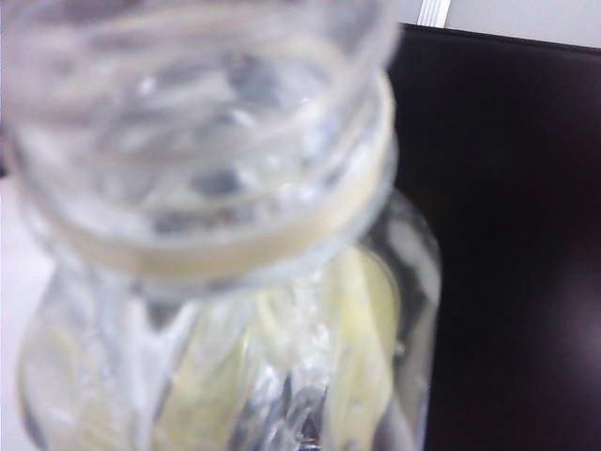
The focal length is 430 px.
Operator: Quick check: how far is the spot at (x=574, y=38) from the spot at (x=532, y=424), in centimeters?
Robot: Best guess: 24.2 centimeters.
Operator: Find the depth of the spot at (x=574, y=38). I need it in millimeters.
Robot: It's roughly 283 millimeters from the lens.
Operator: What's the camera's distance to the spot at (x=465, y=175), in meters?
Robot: It's about 0.205 meters away.
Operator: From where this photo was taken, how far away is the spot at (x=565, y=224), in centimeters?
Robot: 19.2 centimeters from the camera.
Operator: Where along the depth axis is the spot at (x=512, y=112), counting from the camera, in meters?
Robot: I'd say 0.194 meters.
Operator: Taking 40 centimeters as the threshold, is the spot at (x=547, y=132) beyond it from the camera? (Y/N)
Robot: N.
